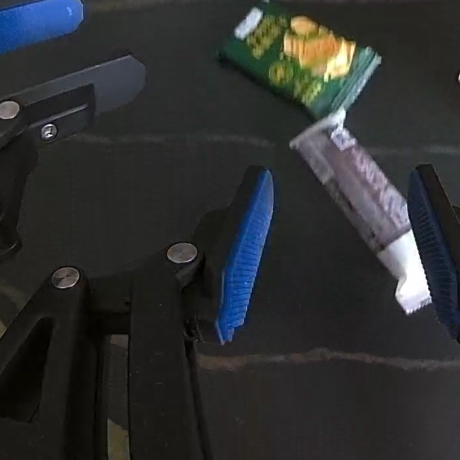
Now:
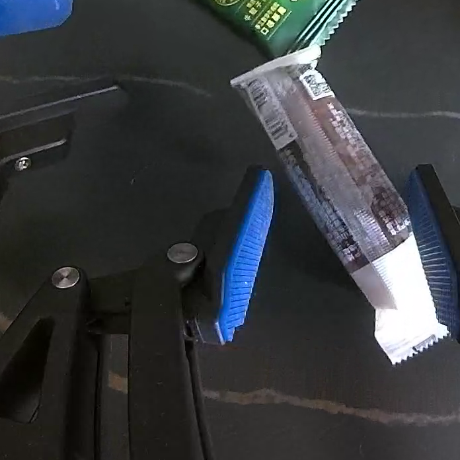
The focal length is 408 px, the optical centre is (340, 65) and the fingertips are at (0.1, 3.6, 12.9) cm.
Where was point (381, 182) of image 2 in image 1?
[391, 194]
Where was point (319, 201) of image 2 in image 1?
[350, 211]
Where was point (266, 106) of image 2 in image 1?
[313, 157]
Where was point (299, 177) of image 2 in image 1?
[338, 198]
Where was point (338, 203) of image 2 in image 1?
[363, 211]
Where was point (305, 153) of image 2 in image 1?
[339, 183]
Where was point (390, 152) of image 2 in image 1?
[395, 177]
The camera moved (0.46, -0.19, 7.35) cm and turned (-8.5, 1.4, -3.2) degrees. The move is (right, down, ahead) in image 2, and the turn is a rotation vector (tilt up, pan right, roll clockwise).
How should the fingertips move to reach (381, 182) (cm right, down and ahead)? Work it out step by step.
Same point in image 1: (391, 194)
Lens distortion: too large to triangulate
Depth ≈ 12.1 cm
Right of the camera ≈ 1.3 cm
Down from the camera ≈ 3.6 cm
Offset = (right, down, depth) - fingertips = (1.3, 3.6, 12.1) - (0.1, 3.6, 12.9) = (1.2, 0.0, -0.8) cm
Is that point where the fingertips would close? yes
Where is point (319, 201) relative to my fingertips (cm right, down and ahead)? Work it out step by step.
Same point in image 1: (350, 211)
Lens distortion: small
Without the rotation = (350, 211) rotated by (8.5, -1.4, 3.2) degrees = (334, 146)
Disparity in y = 146 - 201 = -55 px
Pixels from centre = 146 - 65 = 81 px
Depth = (focal length * move down - pixels from centre * move ahead) / disparity = (408 * (-0.19) - 81 * 7.35) / (-55) = (-77.52 - 595.35) / (-55) = -672.87 / (-55) = 12.2 cm
Right of the camera = (x - centre x) * depth / focal length = (319 - 340) * 12.2 / 408 = -0.6 cm
Down from the camera = (y - centre y) * depth / focal length = (201 - 65) * 12.2 / 408 = 4.1 cm
Offset = (right, down, depth) - fingertips = (-0.6, 4.1, 12.2) - (0.1, 3.6, 12.9) = (-0.7, 0.5, -0.7) cm
Is that point where the fingertips would close? yes
